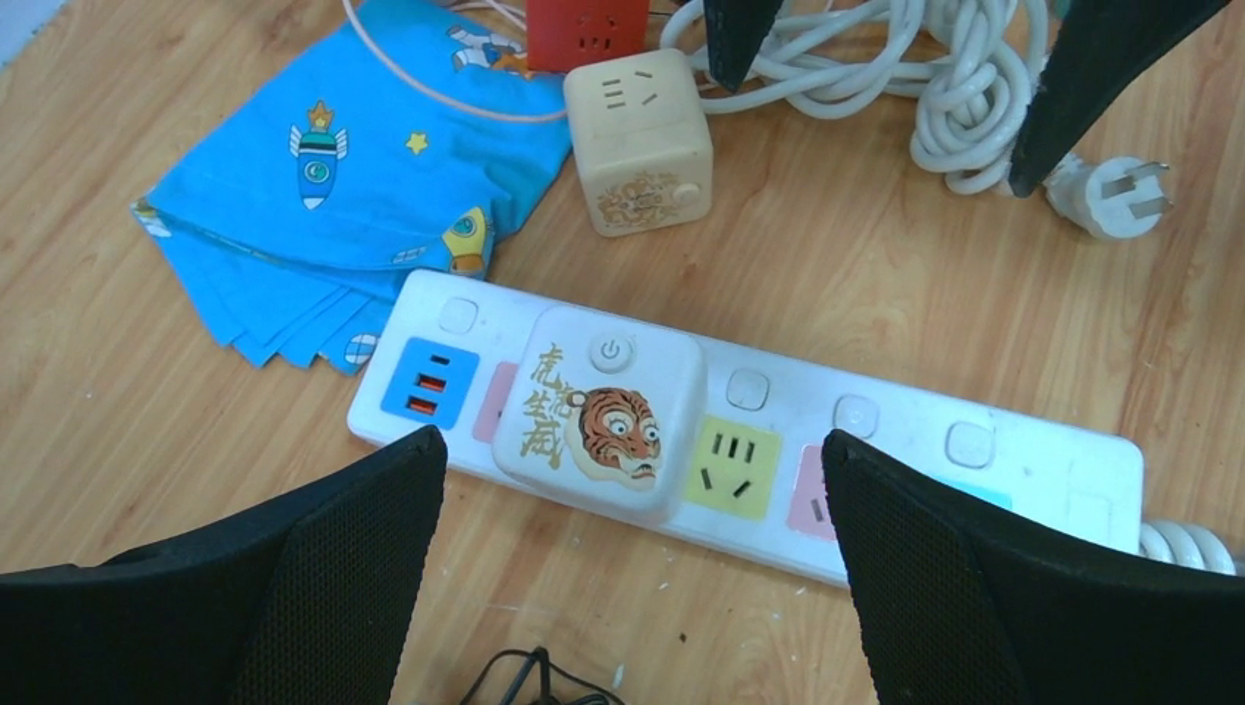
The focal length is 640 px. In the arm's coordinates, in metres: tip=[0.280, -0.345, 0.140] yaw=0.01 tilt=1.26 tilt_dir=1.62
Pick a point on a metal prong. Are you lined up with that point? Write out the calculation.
Metal prong: pixel (1156, 206)
Where the gripper would land if lowered straight down: (646, 470)
Offset right in the image ≈ 0.201 m
Offset up in the image ≈ 0.118 m
Image right, in the arm's axes = (cos(yaw), sin(yaw)) = (cos(0.01), sin(0.01)) = (1.000, 0.010)
Image up, in the arm's axes = (-sin(yaw), cos(yaw)) = (-0.010, 1.000)
Move = offset right · image right + offset up · image up = 0.201 · (1.000, 0.010) + 0.118 · (-0.010, 1.000) = (0.200, 0.120) m
Target = tip + move = (0.280, -0.345) + (0.200, 0.120) = (0.480, -0.225) m
Distance to move = √(0.200² + 0.120²) = 0.233 m
Lined up (within 0.02 m)? 0.233 ≥ 0.02, so no
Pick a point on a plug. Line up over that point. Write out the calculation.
Plug: pixel (1109, 197)
Where the gripper would land if lowered straight down: (646, 470)
Offset right in the image ≈ 0.187 m
Offset up in the image ≈ 0.126 m
Image right, in the arm's axes = (cos(yaw), sin(yaw)) = (cos(0.01), sin(0.01)) = (1.000, 0.010)
Image up, in the arm's axes = (-sin(yaw), cos(yaw)) = (-0.010, 1.000)
Move = offset right · image right + offset up · image up = 0.187 · (1.000, 0.010) + 0.126 · (-0.010, 1.000) = (0.186, 0.128) m
Target = tip + move = (0.280, -0.345) + (0.186, 0.128) = (0.466, -0.217) m
Distance to move = √(0.186² + 0.128²) = 0.226 m
Lined up already (within 0.02 m)? 0.226 ≥ 0.02, so no
